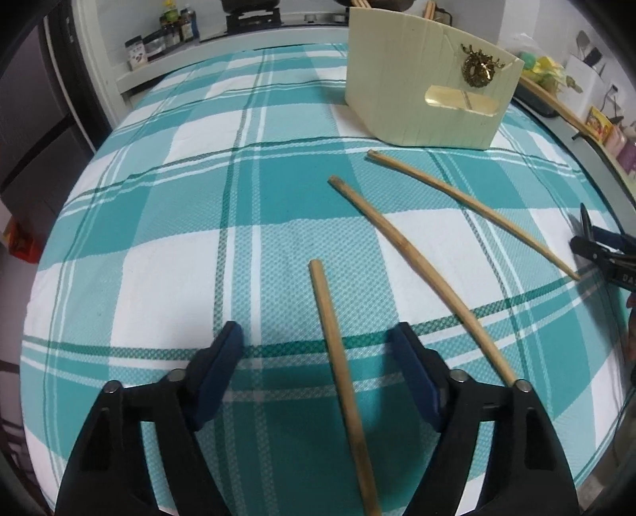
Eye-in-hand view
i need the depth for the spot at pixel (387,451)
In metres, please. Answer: About 0.086 m from the camera.
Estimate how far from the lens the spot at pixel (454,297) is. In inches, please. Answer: Maybe 4.7 in.
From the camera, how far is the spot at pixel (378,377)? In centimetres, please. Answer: Roughly 10.5 cm from the viewpoint.
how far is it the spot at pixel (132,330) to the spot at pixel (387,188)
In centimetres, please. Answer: Roughly 19.4 cm in a straight line.
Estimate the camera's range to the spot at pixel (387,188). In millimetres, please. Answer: Estimated at 165 mm.
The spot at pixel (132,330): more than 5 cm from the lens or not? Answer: Yep
